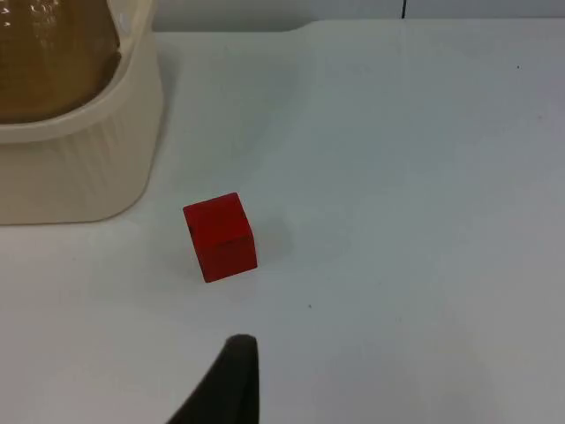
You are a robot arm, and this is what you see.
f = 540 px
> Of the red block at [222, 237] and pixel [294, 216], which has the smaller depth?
red block at [222, 237]
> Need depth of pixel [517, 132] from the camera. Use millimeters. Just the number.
567
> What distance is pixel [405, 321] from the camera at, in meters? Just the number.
0.437
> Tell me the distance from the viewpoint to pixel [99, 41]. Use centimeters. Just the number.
43.7
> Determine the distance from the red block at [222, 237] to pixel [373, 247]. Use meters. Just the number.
0.140
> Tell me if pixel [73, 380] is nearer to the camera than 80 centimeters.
Yes.
